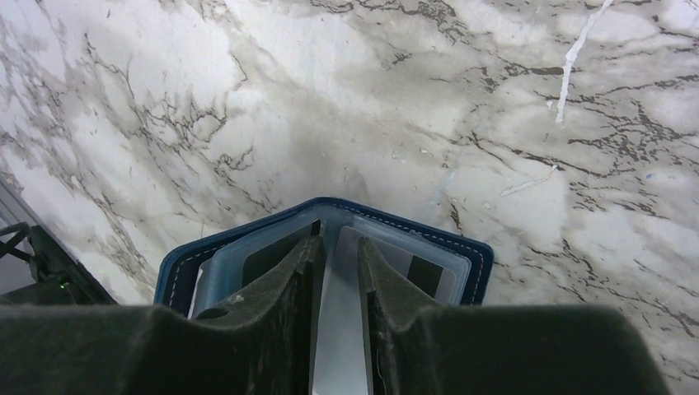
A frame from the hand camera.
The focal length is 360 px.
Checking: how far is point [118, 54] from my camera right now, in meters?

0.231 meters

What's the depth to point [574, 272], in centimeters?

12.1 centimeters

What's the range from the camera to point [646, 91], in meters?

0.100 meters

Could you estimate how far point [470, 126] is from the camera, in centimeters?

12.8 centimeters

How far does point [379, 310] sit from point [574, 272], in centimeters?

8.4 centimeters

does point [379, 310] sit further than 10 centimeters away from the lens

no

